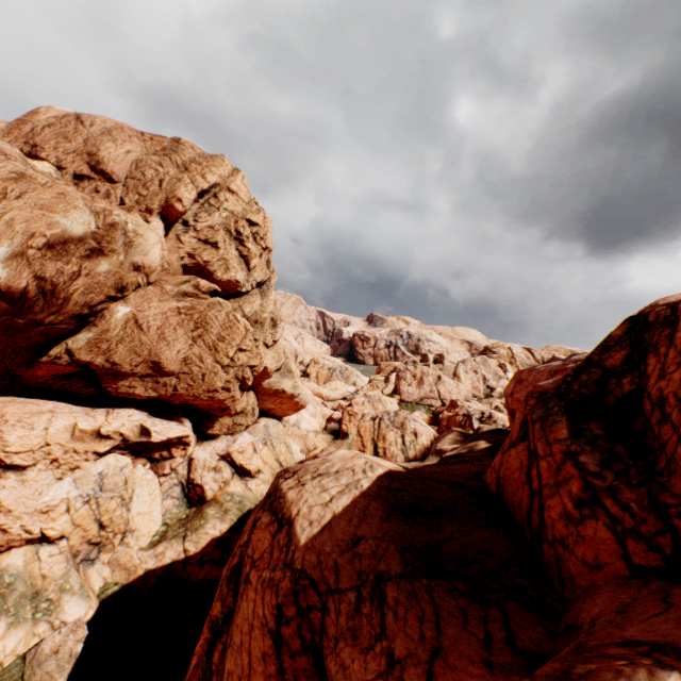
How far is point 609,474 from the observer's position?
26.3 feet

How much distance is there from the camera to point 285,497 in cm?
1316

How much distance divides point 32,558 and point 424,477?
896 inches

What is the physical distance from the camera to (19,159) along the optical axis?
18.3 m

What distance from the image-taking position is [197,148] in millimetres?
32438

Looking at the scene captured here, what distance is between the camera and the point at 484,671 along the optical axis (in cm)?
652

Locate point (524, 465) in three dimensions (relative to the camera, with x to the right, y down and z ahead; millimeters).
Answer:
(6283, 4280, 11656)

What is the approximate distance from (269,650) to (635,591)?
9.30 metres

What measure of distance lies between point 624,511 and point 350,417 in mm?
38768

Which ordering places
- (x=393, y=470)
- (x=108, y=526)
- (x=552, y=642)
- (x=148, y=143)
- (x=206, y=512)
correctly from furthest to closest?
(x=148, y=143), (x=206, y=512), (x=108, y=526), (x=393, y=470), (x=552, y=642)

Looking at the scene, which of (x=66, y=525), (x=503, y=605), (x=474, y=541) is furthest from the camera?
(x=66, y=525)

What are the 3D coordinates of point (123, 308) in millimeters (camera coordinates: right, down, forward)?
(-14885, -2231, 23406)

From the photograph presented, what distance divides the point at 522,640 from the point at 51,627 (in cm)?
2473

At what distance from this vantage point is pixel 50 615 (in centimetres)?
1881

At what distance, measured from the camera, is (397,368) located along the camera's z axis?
6041 centimetres

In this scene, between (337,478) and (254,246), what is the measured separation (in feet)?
83.8

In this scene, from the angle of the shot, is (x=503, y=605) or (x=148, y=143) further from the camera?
(x=148, y=143)

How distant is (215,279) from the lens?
30.5 m

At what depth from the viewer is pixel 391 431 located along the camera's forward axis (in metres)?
40.9

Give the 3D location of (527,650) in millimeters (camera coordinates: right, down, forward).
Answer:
(3629, 6028, 6617)

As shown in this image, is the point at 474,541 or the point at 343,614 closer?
the point at 343,614

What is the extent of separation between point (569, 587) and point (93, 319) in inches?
1078

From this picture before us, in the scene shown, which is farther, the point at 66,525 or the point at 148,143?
the point at 148,143
